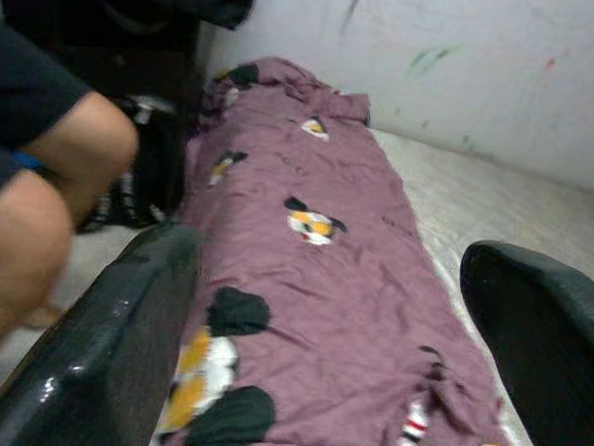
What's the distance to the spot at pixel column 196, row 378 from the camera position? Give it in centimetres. Its depth is about 47.5 cm.
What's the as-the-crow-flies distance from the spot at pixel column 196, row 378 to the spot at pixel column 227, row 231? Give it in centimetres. My estimate is 28.4 cm.
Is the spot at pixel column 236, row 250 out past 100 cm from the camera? nope
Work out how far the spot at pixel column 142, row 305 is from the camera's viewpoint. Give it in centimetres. It's roughly 6.6 cm from the lens.
